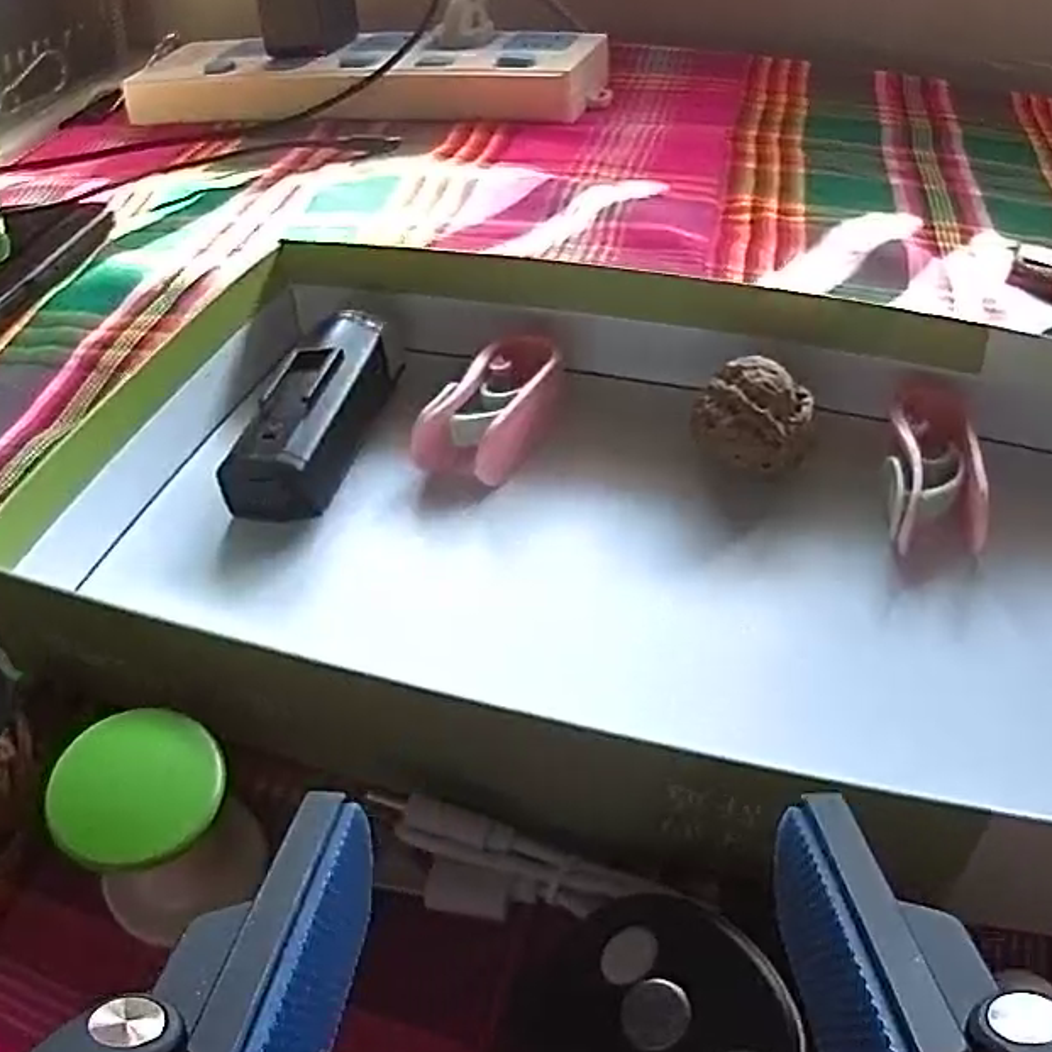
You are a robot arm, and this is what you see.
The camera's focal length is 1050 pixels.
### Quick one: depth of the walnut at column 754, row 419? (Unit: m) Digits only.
0.235

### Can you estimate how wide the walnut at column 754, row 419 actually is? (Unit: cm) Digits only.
2.8

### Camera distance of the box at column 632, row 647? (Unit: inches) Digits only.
8.5

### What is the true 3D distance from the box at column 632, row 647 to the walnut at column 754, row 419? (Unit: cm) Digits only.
6.1

